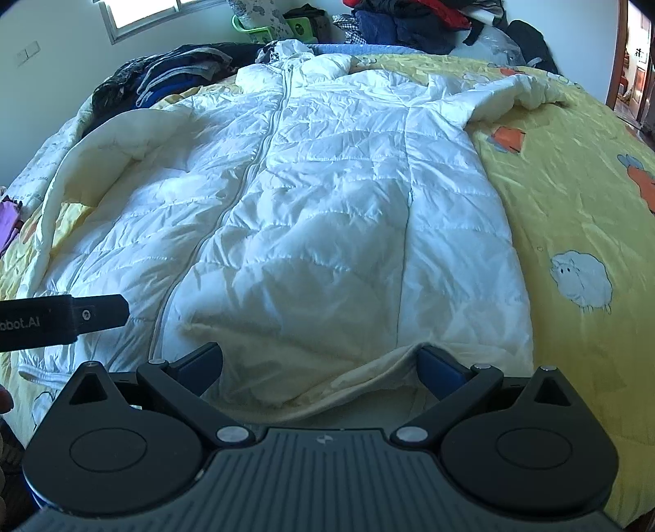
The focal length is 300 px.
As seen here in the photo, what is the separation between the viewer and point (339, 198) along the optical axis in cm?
24.3

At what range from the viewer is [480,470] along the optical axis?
0.139 feet

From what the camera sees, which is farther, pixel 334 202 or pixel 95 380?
pixel 334 202

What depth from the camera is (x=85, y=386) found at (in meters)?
0.062

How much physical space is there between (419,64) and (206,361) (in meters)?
0.765

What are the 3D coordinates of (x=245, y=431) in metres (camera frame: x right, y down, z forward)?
(-0.017, 0.033, 0.057)

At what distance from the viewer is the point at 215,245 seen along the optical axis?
0.222 m

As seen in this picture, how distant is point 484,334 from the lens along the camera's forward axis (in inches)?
6.32

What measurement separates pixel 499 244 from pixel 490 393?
0.162m

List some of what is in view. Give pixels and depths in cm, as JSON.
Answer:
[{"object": "yellow bedspread", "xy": [573, 196], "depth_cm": 26.2}]

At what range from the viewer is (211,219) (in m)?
0.256

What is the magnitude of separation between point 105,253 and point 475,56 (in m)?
1.780

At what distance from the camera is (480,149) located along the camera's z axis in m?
0.330

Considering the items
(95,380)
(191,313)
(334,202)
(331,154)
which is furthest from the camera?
(331,154)

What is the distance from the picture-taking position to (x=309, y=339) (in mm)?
164

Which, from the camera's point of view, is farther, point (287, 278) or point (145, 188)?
point (145, 188)

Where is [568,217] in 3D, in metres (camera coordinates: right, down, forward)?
(0.260, -0.061, 0.246)

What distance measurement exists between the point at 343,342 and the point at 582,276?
22.9 centimetres
